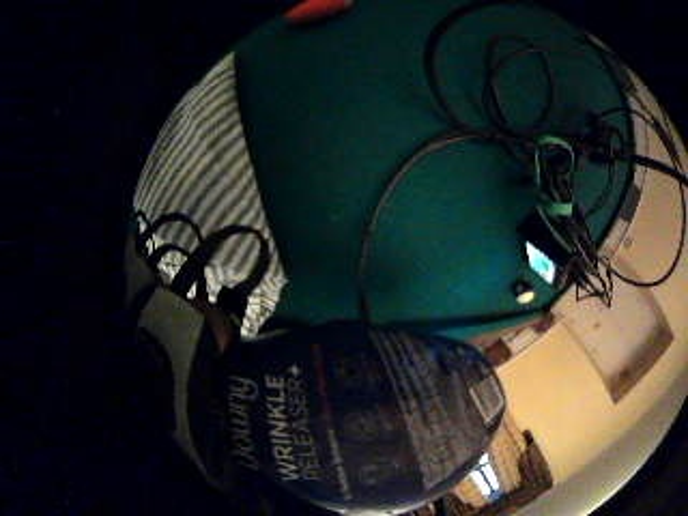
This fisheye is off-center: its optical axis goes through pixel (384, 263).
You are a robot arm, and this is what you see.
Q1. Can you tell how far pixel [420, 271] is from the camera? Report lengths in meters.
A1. 0.218 m

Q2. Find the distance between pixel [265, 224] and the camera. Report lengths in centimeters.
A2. 12.3 cm

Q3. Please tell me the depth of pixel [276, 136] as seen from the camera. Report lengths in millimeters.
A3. 95 mm

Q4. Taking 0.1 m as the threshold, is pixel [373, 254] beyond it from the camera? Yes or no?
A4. yes

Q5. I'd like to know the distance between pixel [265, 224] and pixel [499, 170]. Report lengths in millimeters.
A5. 253 mm

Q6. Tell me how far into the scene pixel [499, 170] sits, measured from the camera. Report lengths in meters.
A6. 0.147 m

